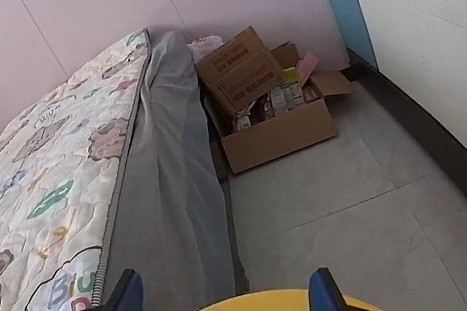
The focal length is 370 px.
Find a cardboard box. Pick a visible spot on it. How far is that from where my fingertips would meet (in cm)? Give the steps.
Where the fingertips would meet: pixel (230, 283), depth ≈ 12.9 cm
Cardboard box: pixel (240, 73), depth ≈ 136.7 cm
Forward = object depth − fingertip depth = 136.7 − 12.9 = 123.8 cm
Right of the fingertips ≈ 4.8 cm
Down from the fingertips ≈ -45.2 cm
Distance = √(forward² + right² + down²) = √(123.8² + 4.8² + (-45.2)²) = 131.9 cm
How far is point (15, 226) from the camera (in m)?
0.568
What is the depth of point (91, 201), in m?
0.494
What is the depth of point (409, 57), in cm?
89.6
